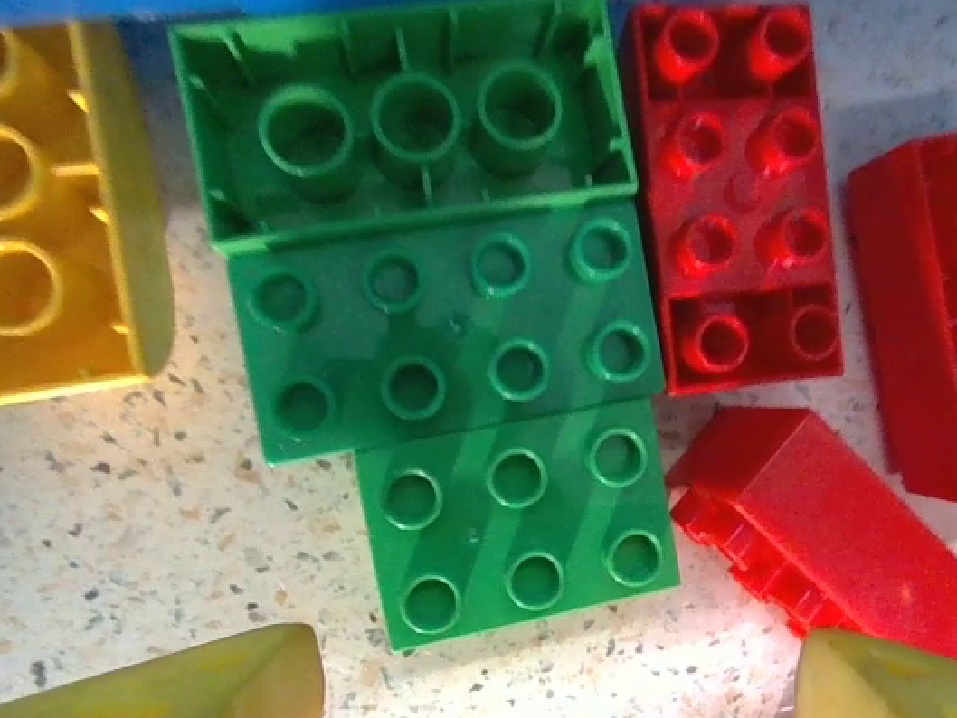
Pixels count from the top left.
### Wedging a spacer between the yellow lego at (71,299) and the green lego at (518,521), should it be placed just right or left of the yellow lego at (71,299) in the image? Format: JSON
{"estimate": "right"}

### To nest the small green brick at (416,335) onto the yellow lego at (71,299), which horizontal direction must the small green brick at (416,335) move as the camera sees it: right or left? Format: JSON
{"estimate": "left"}

